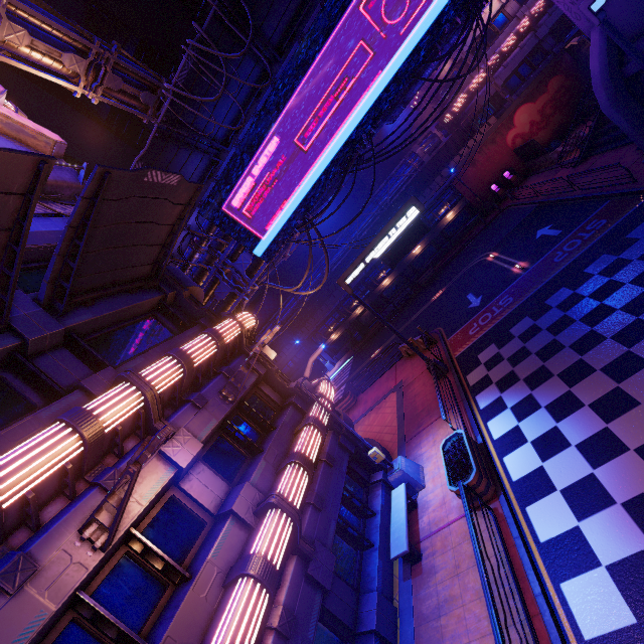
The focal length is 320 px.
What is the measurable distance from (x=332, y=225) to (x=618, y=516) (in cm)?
5728

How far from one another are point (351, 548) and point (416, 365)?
12.0 meters

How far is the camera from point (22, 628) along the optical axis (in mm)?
4656

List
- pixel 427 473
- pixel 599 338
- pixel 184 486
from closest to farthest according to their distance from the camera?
pixel 184 486 → pixel 599 338 → pixel 427 473

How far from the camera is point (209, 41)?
10031 mm

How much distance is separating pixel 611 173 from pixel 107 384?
24.9 meters

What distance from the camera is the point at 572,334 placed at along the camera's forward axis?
11297mm

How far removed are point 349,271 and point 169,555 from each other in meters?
12.7

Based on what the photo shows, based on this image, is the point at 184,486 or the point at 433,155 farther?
the point at 433,155

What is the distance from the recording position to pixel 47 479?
564 cm

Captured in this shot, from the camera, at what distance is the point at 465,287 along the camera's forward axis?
24000 millimetres

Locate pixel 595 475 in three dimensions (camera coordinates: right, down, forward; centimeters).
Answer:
(628, 353, 740)

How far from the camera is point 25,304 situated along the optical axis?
809 cm

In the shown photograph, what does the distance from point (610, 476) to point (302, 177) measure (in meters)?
15.4

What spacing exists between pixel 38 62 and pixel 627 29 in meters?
26.2

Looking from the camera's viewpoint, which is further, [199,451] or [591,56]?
[591,56]

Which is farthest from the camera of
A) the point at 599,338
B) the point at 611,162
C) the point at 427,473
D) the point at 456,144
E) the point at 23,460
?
the point at 456,144

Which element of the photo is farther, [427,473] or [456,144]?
[456,144]

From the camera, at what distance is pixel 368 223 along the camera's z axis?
36.6 metres

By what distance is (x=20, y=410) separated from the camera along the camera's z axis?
282 inches

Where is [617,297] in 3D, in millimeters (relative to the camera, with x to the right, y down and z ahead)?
(9924, -828, 10820)

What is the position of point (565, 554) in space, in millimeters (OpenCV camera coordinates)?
(5103, 4892, 6762)

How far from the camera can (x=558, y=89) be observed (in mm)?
30297
